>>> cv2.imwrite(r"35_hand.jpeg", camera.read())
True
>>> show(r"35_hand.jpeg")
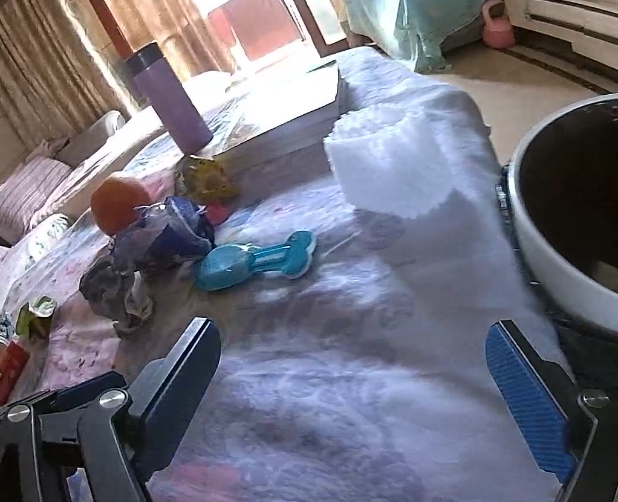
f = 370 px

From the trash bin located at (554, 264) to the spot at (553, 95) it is 133.7 centimeters.
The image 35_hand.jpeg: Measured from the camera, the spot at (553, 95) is 106.7 centimeters away.
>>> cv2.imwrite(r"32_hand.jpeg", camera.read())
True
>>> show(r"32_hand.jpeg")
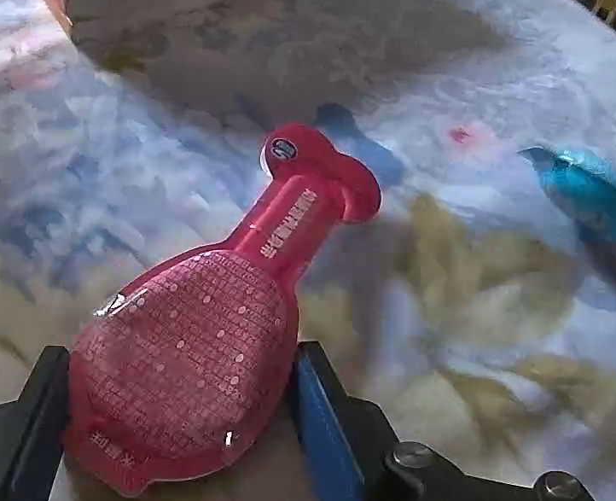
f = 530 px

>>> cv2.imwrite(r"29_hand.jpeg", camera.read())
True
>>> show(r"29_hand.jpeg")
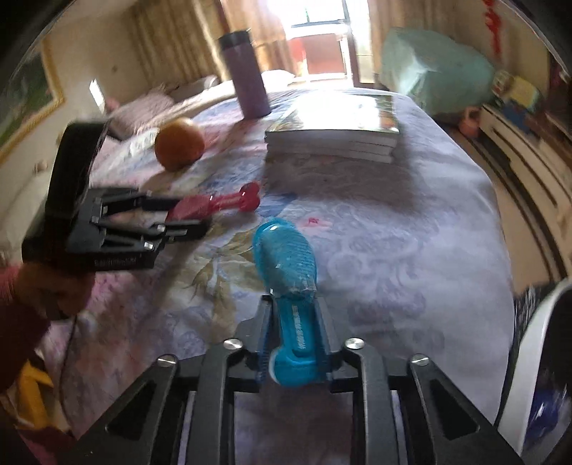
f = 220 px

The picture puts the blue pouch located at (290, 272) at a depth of 11.5 centimeters.
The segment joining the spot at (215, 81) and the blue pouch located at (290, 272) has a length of 272.9 centimeters.
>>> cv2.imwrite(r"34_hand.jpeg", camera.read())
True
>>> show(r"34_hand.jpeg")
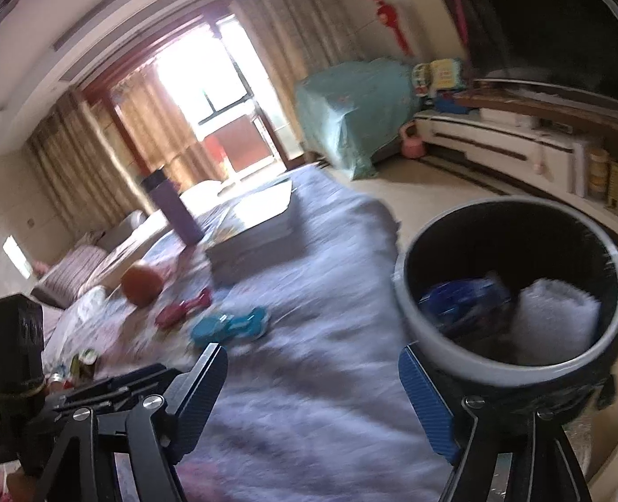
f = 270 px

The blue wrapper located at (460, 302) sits 16.3 centimeters from the camera.
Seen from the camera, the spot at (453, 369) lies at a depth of 14.4 centimeters.
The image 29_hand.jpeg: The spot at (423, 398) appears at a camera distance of 4.7 centimeters.
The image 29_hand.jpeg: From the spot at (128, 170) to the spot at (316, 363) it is 56.9 centimeters.
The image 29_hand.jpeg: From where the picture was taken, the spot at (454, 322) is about 9.5 centimeters away.
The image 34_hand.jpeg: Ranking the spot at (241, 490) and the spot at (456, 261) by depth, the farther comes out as the spot at (456, 261).
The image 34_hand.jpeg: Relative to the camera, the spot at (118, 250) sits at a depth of 198.6 centimeters.
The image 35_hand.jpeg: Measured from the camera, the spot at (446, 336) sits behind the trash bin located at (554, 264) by 2.5 centimeters.
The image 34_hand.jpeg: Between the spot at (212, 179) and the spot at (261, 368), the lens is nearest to the spot at (261, 368).
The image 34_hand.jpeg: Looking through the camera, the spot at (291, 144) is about 269.2 centimeters away.
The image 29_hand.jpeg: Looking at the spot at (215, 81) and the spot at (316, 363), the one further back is the spot at (215, 81).
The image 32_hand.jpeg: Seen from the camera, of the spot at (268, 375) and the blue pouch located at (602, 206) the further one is the blue pouch located at (602, 206).
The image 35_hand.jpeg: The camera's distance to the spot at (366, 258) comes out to 22.5 centimeters.
